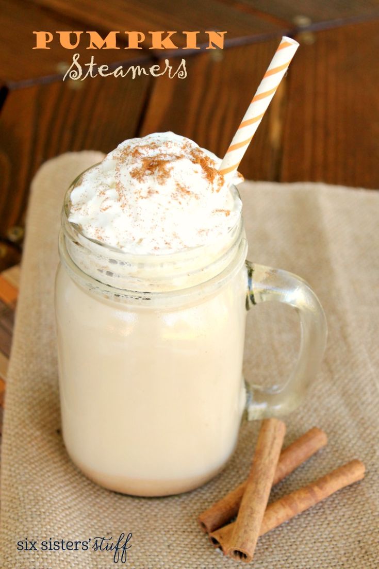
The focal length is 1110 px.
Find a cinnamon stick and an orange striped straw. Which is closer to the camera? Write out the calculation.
Cinnamon stick: at (297, 502), depth ≈ 51.0 cm
Orange striped straw: at (258, 105), depth ≈ 44.5 cm
Comparison: 44.5 < 51.0
Answer: orange striped straw
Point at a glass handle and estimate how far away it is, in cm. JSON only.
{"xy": [308, 345], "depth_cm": 51.6}
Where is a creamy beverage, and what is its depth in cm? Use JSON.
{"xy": [168, 310], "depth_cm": 45.2}
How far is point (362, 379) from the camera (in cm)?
57.6
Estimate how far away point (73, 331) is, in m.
0.47
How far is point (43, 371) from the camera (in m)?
0.57
